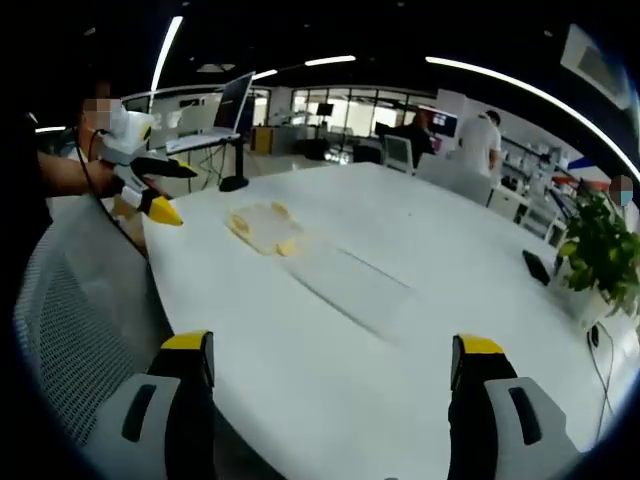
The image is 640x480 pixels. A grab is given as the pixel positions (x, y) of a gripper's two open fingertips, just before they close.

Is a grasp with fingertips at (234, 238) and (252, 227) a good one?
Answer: Yes

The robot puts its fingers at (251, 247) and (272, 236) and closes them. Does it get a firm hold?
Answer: No

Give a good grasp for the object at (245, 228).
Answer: [[230, 224], [252, 238]]

